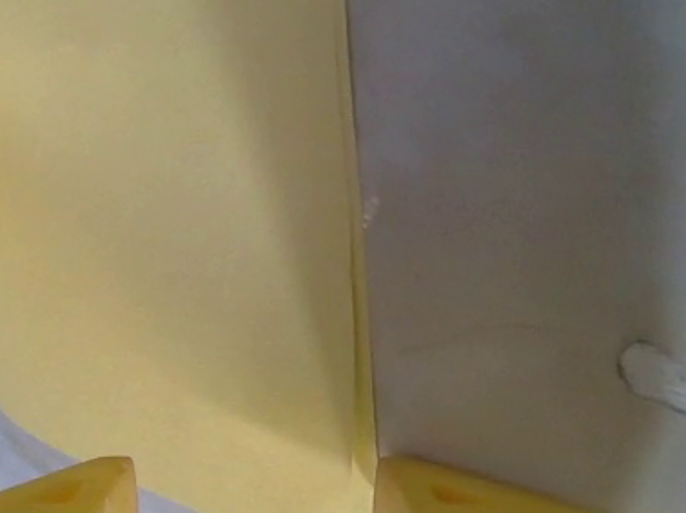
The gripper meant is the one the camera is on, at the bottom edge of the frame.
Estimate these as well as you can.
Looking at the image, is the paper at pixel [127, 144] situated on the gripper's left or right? left
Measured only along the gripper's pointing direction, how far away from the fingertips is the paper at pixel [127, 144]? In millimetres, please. 28 mm
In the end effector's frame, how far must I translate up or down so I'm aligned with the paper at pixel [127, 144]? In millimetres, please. up 38 mm
